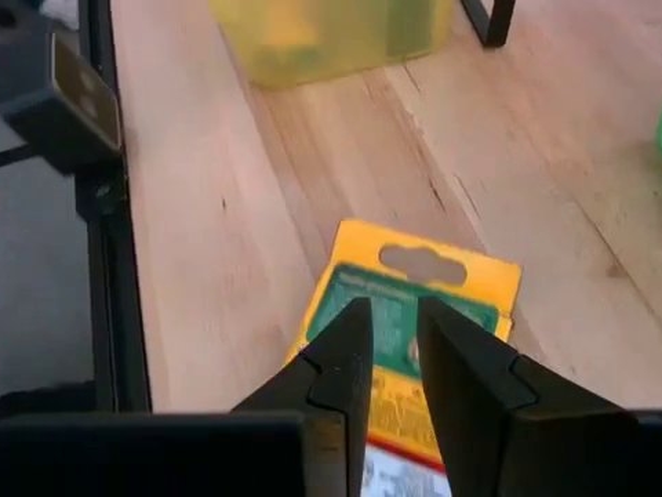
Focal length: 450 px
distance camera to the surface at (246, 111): 238 millimetres
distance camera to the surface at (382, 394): 154 millimetres
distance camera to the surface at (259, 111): 236 millimetres
